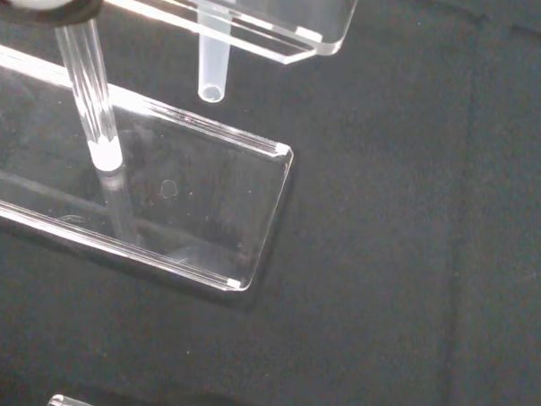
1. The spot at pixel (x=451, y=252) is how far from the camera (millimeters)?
The camera is 328 millimeters from the spot at pixel (x=451, y=252).
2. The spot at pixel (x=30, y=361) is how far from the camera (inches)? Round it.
10 inches.
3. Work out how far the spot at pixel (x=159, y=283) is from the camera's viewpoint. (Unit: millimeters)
Roughly 291 millimeters.
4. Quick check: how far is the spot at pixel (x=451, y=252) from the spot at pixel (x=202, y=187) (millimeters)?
Best guess: 153 millimeters.
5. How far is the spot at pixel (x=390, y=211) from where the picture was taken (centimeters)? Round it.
Its depth is about 33 centimeters.
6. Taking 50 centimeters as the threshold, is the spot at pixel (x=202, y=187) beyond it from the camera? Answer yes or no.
no
